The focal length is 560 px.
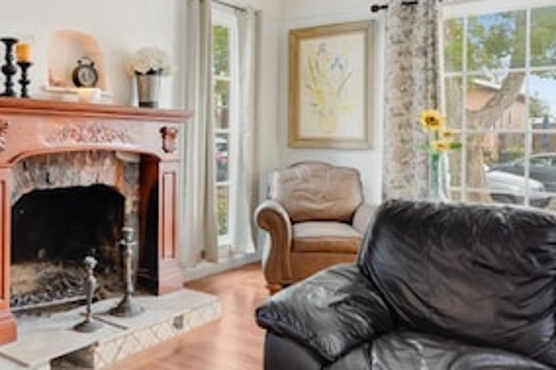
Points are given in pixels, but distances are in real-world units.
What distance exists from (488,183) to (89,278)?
3262 millimetres

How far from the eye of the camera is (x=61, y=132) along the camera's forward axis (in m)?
2.92

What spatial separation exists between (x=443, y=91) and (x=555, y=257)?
2.62 metres

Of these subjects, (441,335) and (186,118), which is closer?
(441,335)

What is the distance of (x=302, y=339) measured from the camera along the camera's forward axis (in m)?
2.09

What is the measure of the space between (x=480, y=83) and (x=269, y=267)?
2229 millimetres

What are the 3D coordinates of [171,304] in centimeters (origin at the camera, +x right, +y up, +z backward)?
(-69, -75, -358)

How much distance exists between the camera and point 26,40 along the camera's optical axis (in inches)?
113

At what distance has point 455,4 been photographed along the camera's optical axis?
472 centimetres

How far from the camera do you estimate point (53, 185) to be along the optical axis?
3.07 meters

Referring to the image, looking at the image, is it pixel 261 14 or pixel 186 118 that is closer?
pixel 186 118

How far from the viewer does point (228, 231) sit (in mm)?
5068

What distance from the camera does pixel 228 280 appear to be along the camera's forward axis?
470cm

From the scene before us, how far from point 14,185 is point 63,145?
0.34m

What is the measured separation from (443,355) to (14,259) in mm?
2319

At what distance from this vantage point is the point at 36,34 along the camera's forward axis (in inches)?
115

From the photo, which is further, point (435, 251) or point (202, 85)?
point (202, 85)

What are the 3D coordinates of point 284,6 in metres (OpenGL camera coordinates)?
(0.05, 1.74, -5.44)

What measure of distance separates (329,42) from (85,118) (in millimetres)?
2819

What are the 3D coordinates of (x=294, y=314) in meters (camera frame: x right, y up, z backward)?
(0.04, -0.46, -2.13)

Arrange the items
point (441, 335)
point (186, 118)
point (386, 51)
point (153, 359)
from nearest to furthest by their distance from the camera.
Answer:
1. point (441, 335)
2. point (153, 359)
3. point (186, 118)
4. point (386, 51)

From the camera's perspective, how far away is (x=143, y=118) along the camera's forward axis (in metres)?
3.48

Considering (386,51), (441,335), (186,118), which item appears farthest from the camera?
(386,51)
